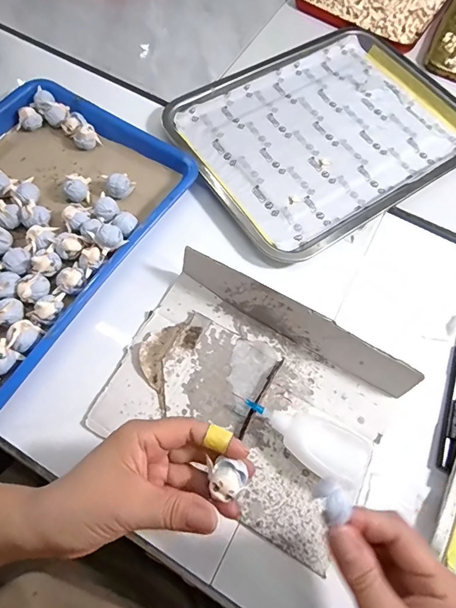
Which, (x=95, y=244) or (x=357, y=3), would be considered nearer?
(x=95, y=244)

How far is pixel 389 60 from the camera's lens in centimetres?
51.7

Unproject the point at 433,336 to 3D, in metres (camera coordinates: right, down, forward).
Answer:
(0.200, 0.030, 0.389)

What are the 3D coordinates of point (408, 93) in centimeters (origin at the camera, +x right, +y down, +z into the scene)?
(23.8, -27.9, 49.9)

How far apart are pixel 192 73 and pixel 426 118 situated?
1.027ft

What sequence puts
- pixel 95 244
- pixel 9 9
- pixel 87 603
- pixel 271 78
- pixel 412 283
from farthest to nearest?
1. pixel 9 9
2. pixel 271 78
3. pixel 412 283
4. pixel 95 244
5. pixel 87 603

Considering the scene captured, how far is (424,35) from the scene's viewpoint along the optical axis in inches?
21.22

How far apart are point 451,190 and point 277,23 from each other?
1.153 ft

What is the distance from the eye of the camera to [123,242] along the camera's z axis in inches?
14.48

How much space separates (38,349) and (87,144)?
0.793 ft

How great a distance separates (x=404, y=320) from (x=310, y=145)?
23.0 centimetres

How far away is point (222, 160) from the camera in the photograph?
0.44 metres

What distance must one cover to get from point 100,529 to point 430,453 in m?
0.28

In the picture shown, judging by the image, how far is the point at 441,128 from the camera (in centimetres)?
48.3

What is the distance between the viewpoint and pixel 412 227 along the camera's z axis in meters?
0.44

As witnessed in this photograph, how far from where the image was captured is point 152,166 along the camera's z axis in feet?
1.41

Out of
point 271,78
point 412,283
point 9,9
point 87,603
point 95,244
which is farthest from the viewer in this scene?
point 9,9

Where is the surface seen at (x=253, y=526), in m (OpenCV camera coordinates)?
(0.019, 0.174, 0.323)

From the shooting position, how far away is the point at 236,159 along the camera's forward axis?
44.5cm

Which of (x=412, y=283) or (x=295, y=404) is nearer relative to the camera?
(x=295, y=404)

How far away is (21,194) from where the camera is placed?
38.6 centimetres

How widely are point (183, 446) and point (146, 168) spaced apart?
304 mm

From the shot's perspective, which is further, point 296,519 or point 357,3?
point 357,3
